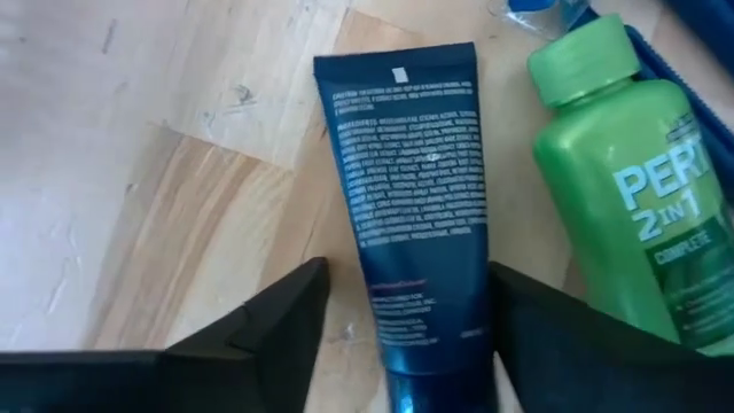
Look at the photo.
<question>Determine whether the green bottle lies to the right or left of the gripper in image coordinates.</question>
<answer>right</answer>
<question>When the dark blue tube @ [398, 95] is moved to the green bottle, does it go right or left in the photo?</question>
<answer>right</answer>
